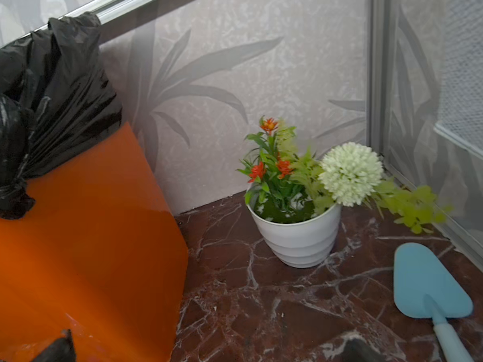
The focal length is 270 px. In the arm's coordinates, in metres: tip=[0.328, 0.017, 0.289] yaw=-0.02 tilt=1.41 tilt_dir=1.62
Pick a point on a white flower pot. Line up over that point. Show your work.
White flower pot: at (301, 242)
Where the gripper would land: below the image
Offset right in the image ≈ 0.063 m
Offset up in the image ≈ 0.206 m
Image right, in the arm's axes = (cos(yaw), sin(yaw)) = (cos(-0.02), sin(-0.02)) = (1.000, -0.020)
Image up, in the arm's axes = (-sin(yaw), cos(yaw)) = (0.020, 1.000)
Move = offset right × image right + offset up × image up = 0.063 × (1.000, -0.020) + 0.206 × (0.020, 1.000) = (0.067, 0.205) m
Target = tip + move = (0.328, 0.017) + (0.067, 0.205) = (0.395, 0.222) m
Distance to move = √(0.067² + 0.205²) = 0.216 m
Lined up before the move (within 0.02 m)? 0.216 ≥ 0.02, so no
